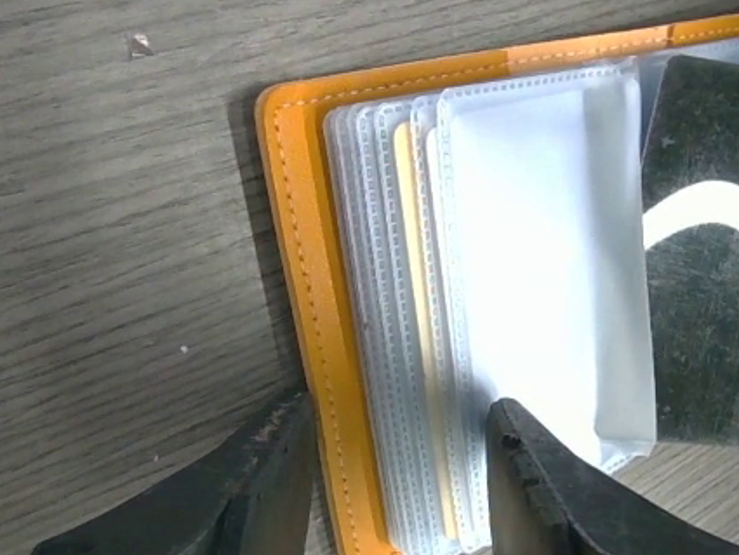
Of point x=447, y=294 and point x=720, y=265, the camera is farther from point x=720, y=265.
Point x=679, y=317 and point x=341, y=552 sit about 9.1 centimetres from each other.
Point x=178, y=16 and point x=136, y=152 are 2.3 centimetres apart.
